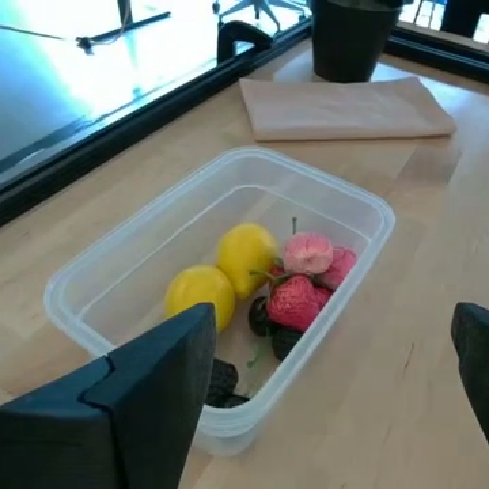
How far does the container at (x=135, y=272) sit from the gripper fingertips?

16.4 centimeters.

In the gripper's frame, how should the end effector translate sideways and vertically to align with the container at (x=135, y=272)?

9.5 centimeters to the left; 4.0 centimeters down.

